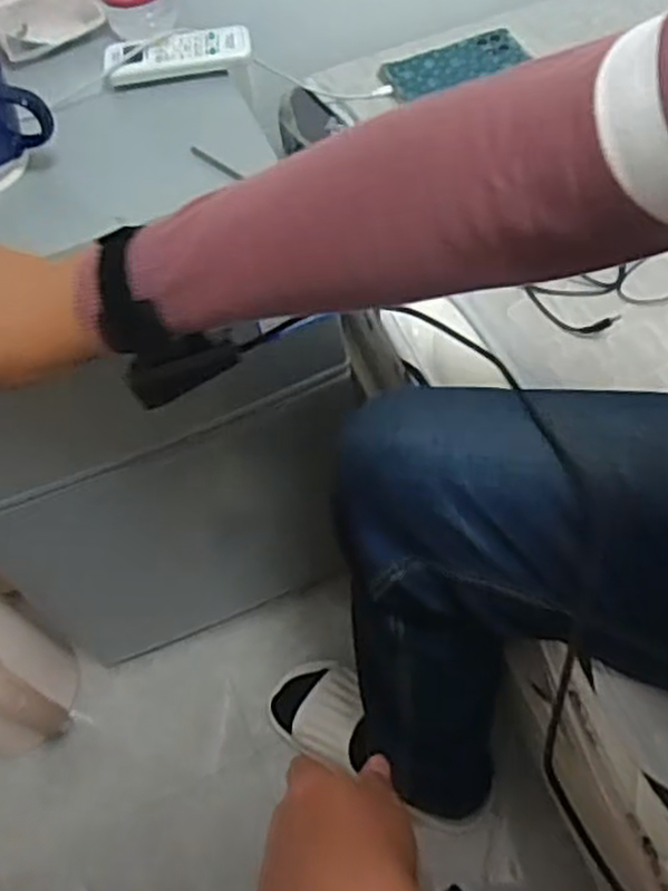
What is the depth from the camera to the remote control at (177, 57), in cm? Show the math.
Edges: (103, 66), (251, 45)
Real size across the line of sight ~ 12.9 cm
Apparent size = sqrt((251 - 103)**2 + (66 - 45)**2) = 149 px
Focal length ~ 810 px
Distance = focal length * real size / apparent size = 810 * 12.9 / 149 = 70.1 cm
